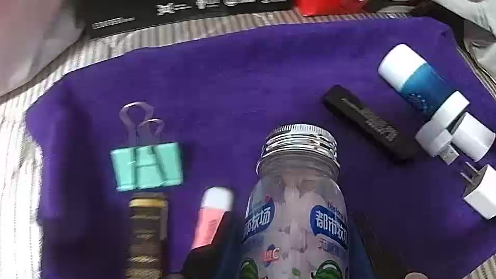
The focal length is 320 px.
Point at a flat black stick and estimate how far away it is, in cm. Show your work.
Location: (369, 129)
Endpoints: (325, 92), (415, 158)
Size in pixels = √((415 − 325)² + (158 − 92)²) = 112 px
Real size ≈ 8.2 cm
Depth = focal length × real size ÷ size in pixels = 320 × 8.2 ÷ 112 = 23.4 cm
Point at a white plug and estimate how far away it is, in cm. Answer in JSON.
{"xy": [488, 190], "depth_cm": 19.4}
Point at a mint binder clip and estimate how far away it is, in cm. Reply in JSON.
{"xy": [147, 166], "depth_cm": 17.8}
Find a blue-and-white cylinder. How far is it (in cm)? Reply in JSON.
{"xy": [423, 92], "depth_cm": 23.3}
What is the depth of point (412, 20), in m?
0.27
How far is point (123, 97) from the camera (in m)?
0.20
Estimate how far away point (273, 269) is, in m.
0.09
